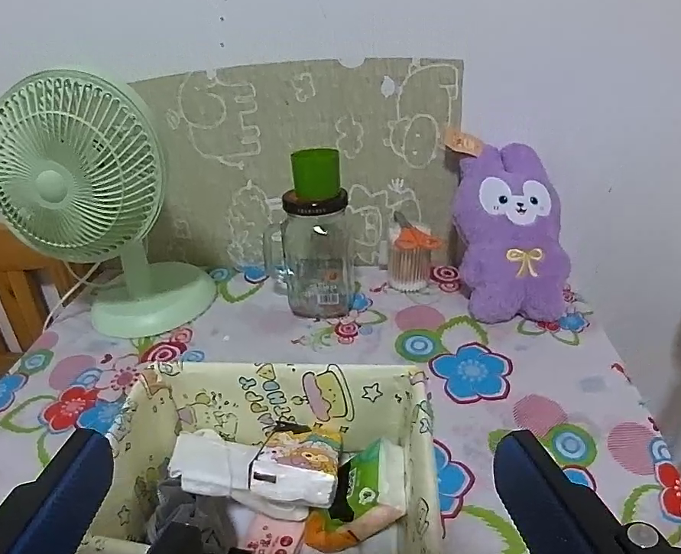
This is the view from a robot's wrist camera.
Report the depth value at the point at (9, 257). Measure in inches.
Around 25.9 in.
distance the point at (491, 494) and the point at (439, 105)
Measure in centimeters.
Around 45.5 cm.
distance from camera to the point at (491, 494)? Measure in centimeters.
Around 31.7 cm.
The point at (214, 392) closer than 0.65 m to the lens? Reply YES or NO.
YES.
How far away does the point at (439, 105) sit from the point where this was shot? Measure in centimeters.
Around 56.6 cm.
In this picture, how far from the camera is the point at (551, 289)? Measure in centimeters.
Around 50.8 cm.
